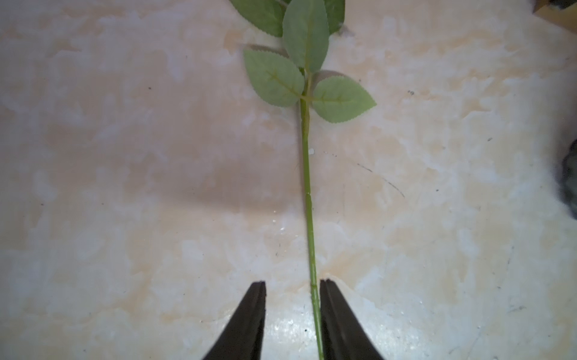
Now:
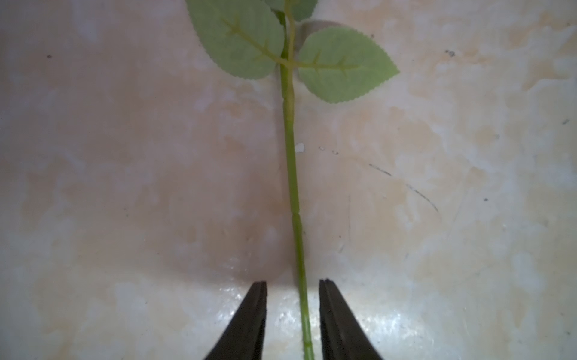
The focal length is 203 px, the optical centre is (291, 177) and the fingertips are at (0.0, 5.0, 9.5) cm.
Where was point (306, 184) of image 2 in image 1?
[315, 176]
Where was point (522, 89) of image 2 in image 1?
[459, 117]
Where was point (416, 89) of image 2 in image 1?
[389, 115]
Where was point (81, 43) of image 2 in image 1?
[171, 80]
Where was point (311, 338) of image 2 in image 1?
[316, 281]
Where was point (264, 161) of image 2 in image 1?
[287, 159]
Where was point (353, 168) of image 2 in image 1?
[347, 166]
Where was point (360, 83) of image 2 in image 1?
[351, 110]
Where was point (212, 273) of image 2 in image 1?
[250, 235]
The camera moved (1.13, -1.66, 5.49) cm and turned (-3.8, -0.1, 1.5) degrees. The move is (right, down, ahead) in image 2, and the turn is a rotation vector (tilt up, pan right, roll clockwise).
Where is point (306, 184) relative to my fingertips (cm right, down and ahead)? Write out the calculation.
In image 1: (315, 176)
Lens distortion: small
Without the rotation = (315, 176) rotated by (3.8, 0.1, -1.5) degrees = (315, 162)
Disparity in y = 162 - 184 = -22 px
Pixels from centre = 162 - 177 = -15 px
Depth = (focal length * move down - pixels from centre * move ahead) / disparity = (203 * (-1.66) - (-15) * 5.49) / (-22) = (-336.98 - (-82.35)) / (-22) = -254.63 / (-22) = 11.6 cm
Right of the camera = (x - centre x) * depth / focal length = (306 - 291) * 11.6 / 203 = 0.9 cm
Down from the camera = (y - centre y) * depth / focal length = (184 - 177) * 11.6 / 203 = 0.4 cm
From the fingertips = (right, down, depth) - fingertips = (0.9, 0.4, 11.6) - (0.0, 5.0, 9.5) = (0.9, -4.6, 2.1) cm
Would the fingertips close on that exact spot? no
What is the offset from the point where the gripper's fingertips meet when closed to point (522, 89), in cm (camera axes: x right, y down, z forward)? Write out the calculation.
In image 1: (459, 117)
Lens distortion: small
Without the rotation = (459, 117) rotated by (3.8, 0.1, -1.5) degrees = (462, 97)
Disparity in x = 462 - 522 = -60 px
Pixels from centre = 462 - 291 = 171 px
Depth = (focal length * move right - pixels from centre * move ahead) / disparity = (203 * 1.13 - 171 * 5.49) / (-60) = (229.39 - 938.79) / (-60) = -709.4 / (-60) = 11.8 cm
Right of the camera ≈ 13.5 cm
Down from the camera ≈ -4.8 cm
From the fingertips = (right, down, depth) - fingertips = (13.5, -4.8, 11.8) - (0.0, 5.0, 9.5) = (13.5, -9.8, 2.3) cm
Would the fingertips close on that exact spot? no
